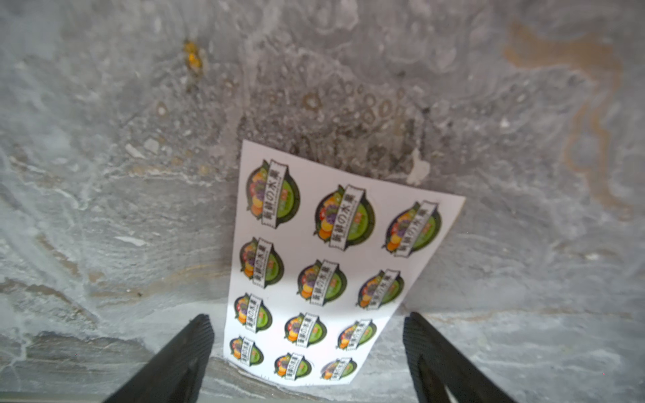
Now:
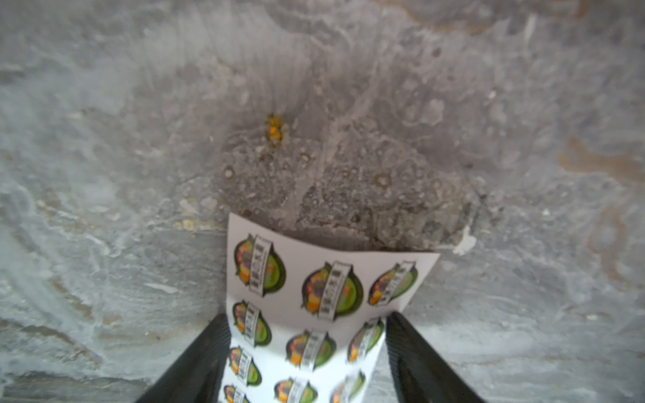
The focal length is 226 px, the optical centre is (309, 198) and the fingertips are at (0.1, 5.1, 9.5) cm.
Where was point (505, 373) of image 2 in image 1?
[501, 331]
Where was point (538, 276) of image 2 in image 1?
[513, 206]
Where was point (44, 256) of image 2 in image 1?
[27, 213]
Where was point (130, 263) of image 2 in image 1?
[98, 215]
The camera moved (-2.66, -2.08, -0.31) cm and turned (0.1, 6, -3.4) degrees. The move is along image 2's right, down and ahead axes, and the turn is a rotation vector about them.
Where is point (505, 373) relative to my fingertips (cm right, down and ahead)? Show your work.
Same point in image 1: (501, 331)
Lens distortion: small
Corrected for the turn = (501, 331) rotated by (-0.1, -6, 3.4) degrees = (456, 331)
Disparity in x = 456 - 505 = -49 px
Pixels from centre = 456 - 309 = 147 px
Depth = (focal length × move right - pixels from centre × move ahead) / disparity = (226 × (-2.66) - 147 × (-0.31)) / (-49) = (-601.16 - (-45.57)) / (-49) = -555.59 / (-49) = 11.3 cm
Right of the camera ≈ 9.9 cm
Down from the camera ≈ 8.2 cm
Offset = (right, down, depth) - fingertips = (9.9, 8.2, 11.3) - (0.1, 5.1, 9.5) = (9.8, 3.1, 1.8) cm
Between the fingers? no
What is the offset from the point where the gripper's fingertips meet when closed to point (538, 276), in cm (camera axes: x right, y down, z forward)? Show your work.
Same point in image 1: (513, 206)
Lens distortion: small
Corrected for the turn = (513, 206) rotated by (-0.1, -6, 3.4) degrees = (473, 216)
Disparity in x = 473 - 538 = -65 px
Pixels from centre = 473 - 309 = 164 px
Depth = (focal length × move right - pixels from centre × move ahead) / disparity = (226 × (-2.66) - 164 × (-0.31)) / (-65) = (-601.16 - (-50.84)) / (-65) = -550.32 / (-65) = 8.5 cm
Right of the camera ≈ 8.6 cm
Down from the camera ≈ 2.7 cm
Offset = (right, down, depth) - fingertips = (8.6, 2.7, 8.5) - (0.1, 5.1, 9.5) = (8.5, -2.4, -1.0) cm
Between the fingers? no
